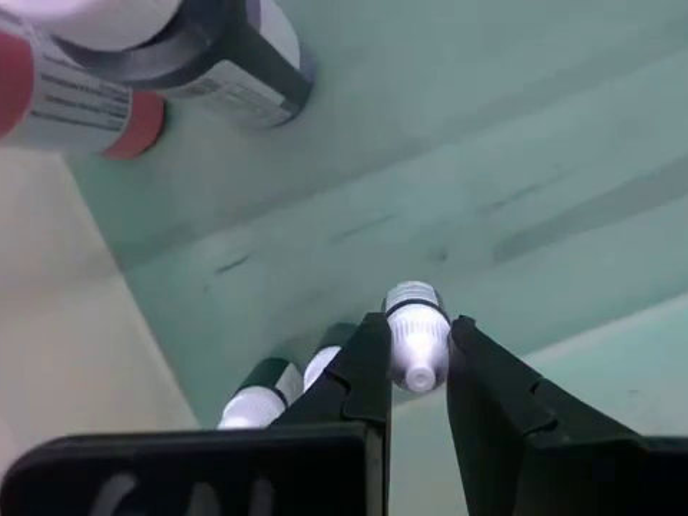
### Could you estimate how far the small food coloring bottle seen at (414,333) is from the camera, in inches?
~3.7 in.

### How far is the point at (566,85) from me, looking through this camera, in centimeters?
~14.2 cm.

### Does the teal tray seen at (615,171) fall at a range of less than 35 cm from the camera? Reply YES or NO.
YES.

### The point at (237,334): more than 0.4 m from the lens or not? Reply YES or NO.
NO.

